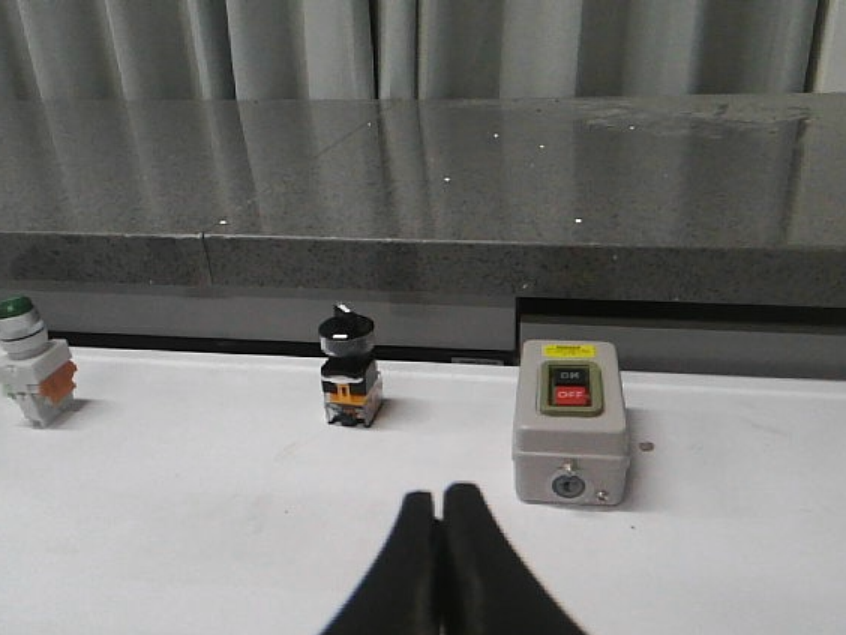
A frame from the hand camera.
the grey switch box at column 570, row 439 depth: 14.6 in.
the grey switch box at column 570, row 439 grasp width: 2.2 in.
